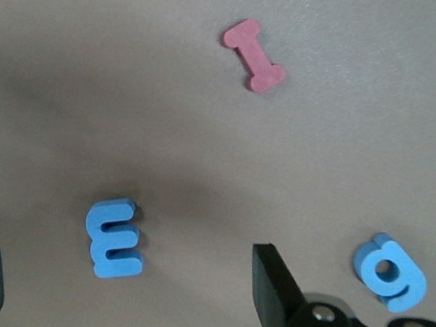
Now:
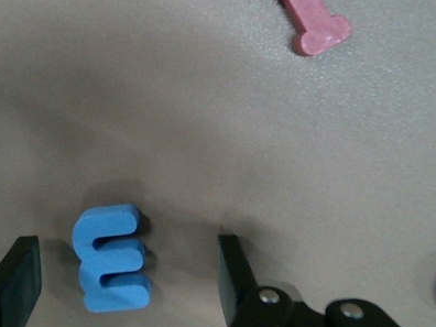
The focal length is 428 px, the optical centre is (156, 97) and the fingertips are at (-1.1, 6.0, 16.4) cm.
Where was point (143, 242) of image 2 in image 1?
[138, 226]
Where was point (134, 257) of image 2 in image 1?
[131, 237]
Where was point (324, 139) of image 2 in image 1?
[269, 151]
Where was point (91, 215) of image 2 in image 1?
[100, 206]
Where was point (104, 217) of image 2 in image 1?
[109, 208]
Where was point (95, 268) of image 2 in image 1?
[102, 245]
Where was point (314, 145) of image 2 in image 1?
[262, 156]
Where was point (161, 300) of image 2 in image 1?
[151, 269]
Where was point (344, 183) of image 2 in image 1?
[284, 183]
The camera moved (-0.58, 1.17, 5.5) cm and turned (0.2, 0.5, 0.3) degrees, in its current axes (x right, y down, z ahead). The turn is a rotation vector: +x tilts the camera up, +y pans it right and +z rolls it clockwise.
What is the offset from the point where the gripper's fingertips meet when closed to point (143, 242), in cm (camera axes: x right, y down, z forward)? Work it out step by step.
In image 1: (138, 226)
Lens distortion: small
With the camera's turn undone = (138, 226) rotated by (-0.2, -0.5, -0.3) degrees = (135, 228)
Disparity in y = 228 - 242 = -14 px
Pixels from centre = 228 - 97 = 131 px
Depth = (focal length * move down - pixels from centre * move ahead) / disparity = (428 * 1.17 - 131 * 5.5) / (-14) = (500.76 - 720.5) / (-14) = -219.74 / (-14) = 15.7 cm
Right of the camera = (x - centre x) * depth / focal length = (143 - 156) * 15.7 / 428 = -0.5 cm
Down from the camera = (y - centre y) * depth / focal length = (242 - 97) * 15.7 / 428 = 5.3 cm
Offset = (right, down, depth) - fingertips = (-0.5, 5.3, 15.7) - (-1.1, 6.0, 16.4) = (0.6, -0.7, -0.7) cm
Between the fingers? yes
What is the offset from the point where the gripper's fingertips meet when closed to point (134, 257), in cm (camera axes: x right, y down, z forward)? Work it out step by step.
In image 1: (131, 237)
Lens distortion: small
With the camera's turn undone = (131, 237) rotated by (-0.2, -0.5, -0.3) degrees = (128, 239)
Disparity in y = 239 - 257 = -18 px
Pixels from centre = 239 - 97 = 142 px
Depth = (focal length * move down - pixels from centre * move ahead) / disparity = (428 * 1.17 - 142 * 5.5) / (-18) = (500.76 - 781) / (-18) = -280.24 / (-18) = 15.6 cm
Right of the camera = (x - centre x) * depth / focal length = (134 - 156) * 15.6 / 428 = -0.8 cm
Down from the camera = (y - centre y) * depth / focal length = (257 - 97) * 15.6 / 428 = 5.8 cm
Offset = (right, down, depth) - fingertips = (-0.8, 5.8, 15.6) - (-1.1, 6.0, 16.4) = (0.3, -0.2, -0.8) cm
Between the fingers? yes
